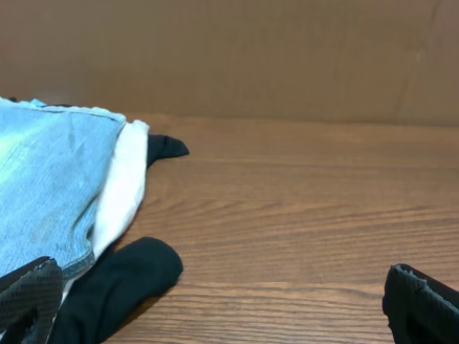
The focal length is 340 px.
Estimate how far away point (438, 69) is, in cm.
60.6
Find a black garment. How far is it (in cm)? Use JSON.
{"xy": [134, 272], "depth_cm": 27.2}
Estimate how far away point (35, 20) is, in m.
0.522
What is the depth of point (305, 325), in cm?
27.2
